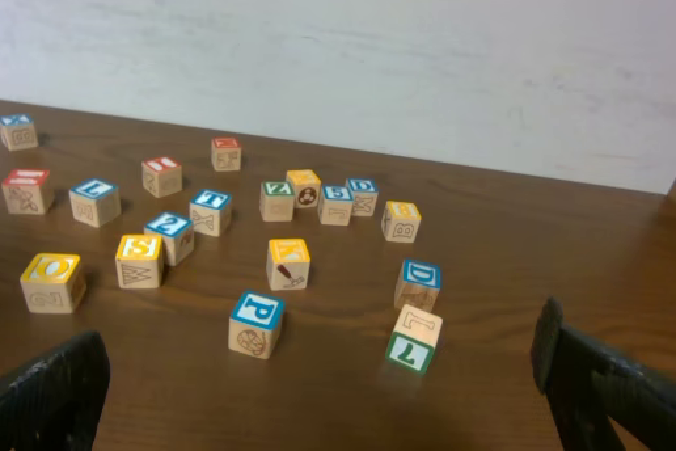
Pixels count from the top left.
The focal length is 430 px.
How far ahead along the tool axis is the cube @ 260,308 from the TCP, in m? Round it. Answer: 0.16 m
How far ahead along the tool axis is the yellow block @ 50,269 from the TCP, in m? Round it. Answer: 0.17 m
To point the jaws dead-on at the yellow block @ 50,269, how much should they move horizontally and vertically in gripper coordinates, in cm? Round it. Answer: left 18 cm, down 8 cm
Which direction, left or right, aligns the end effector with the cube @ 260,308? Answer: left
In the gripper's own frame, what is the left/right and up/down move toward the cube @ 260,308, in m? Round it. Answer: left 0.04 m, down 0.11 m
